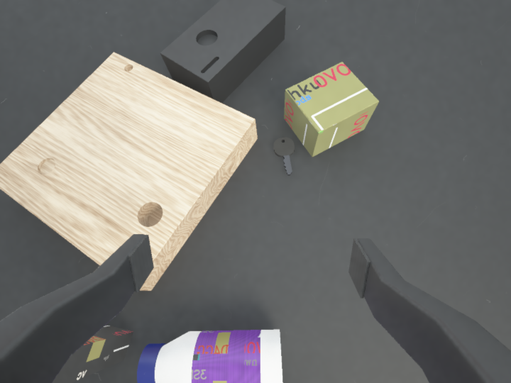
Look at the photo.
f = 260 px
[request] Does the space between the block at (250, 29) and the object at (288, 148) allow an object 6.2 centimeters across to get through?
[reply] Yep.
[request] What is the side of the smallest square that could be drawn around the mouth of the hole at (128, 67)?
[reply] 1.1 centimeters.
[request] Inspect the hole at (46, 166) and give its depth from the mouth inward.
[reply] 0.4 centimeters.
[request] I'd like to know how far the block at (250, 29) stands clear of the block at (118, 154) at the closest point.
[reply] 1.2 centimeters.
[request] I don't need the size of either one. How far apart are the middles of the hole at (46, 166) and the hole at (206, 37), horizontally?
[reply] 22.5 centimeters.
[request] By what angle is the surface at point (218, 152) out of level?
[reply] 0°.
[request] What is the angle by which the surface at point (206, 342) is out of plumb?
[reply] 42°.
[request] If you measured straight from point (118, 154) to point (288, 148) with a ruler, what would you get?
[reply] 17.9 centimeters.
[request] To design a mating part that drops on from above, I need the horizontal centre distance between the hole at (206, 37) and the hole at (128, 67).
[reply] 9.9 centimeters.
